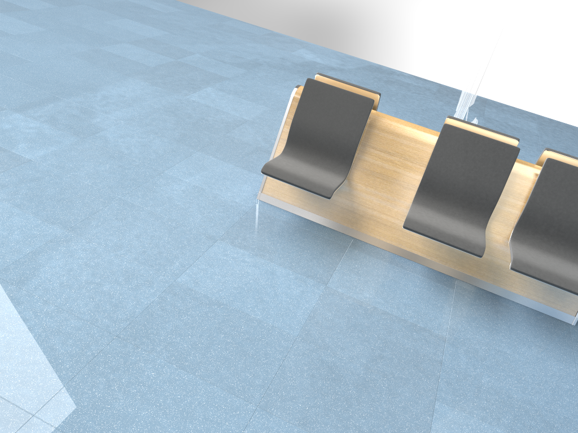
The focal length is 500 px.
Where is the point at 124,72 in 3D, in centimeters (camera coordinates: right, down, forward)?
(-175, -154, 533)

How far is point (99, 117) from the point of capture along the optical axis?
14.0 feet

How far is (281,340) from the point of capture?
8.35 ft

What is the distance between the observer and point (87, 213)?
3.10 m

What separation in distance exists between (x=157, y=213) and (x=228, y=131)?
1596 mm

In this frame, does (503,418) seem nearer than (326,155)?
Yes

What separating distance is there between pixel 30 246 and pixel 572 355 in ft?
10.3

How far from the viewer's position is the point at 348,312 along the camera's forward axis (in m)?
2.83

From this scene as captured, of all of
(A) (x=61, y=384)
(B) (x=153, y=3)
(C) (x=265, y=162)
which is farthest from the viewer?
(B) (x=153, y=3)

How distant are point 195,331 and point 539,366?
191cm

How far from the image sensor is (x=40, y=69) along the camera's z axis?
4.90 m

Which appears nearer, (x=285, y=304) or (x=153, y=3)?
(x=285, y=304)

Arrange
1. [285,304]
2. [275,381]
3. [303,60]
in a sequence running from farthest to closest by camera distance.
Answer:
[303,60], [285,304], [275,381]

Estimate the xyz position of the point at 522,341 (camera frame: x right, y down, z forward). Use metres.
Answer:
(1.38, 0.74, 2.95)

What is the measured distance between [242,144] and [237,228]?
1.34m

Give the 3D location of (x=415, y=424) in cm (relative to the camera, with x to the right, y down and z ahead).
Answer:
(57, 95, 228)

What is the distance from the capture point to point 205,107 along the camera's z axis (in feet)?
16.3

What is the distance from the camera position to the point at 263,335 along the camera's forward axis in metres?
2.54

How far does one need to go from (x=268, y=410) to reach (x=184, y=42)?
5822 mm

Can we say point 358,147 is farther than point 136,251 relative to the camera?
Yes

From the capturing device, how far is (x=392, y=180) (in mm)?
3407

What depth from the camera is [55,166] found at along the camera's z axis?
348 cm

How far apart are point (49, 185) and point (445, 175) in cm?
257
